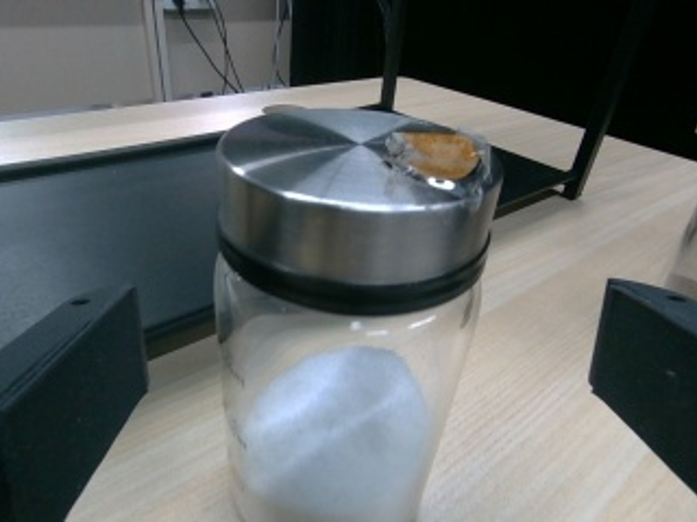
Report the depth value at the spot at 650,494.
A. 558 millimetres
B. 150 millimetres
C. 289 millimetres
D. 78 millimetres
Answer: B. 150 millimetres
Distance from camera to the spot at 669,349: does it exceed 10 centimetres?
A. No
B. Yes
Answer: A. No
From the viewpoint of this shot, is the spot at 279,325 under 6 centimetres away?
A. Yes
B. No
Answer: B. No
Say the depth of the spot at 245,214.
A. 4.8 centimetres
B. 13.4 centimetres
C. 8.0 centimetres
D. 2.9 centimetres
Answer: C. 8.0 centimetres
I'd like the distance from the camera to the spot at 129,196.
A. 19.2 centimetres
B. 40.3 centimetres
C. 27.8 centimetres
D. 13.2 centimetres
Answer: C. 27.8 centimetres
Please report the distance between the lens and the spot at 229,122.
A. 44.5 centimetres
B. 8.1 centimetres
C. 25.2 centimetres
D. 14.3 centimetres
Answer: A. 44.5 centimetres
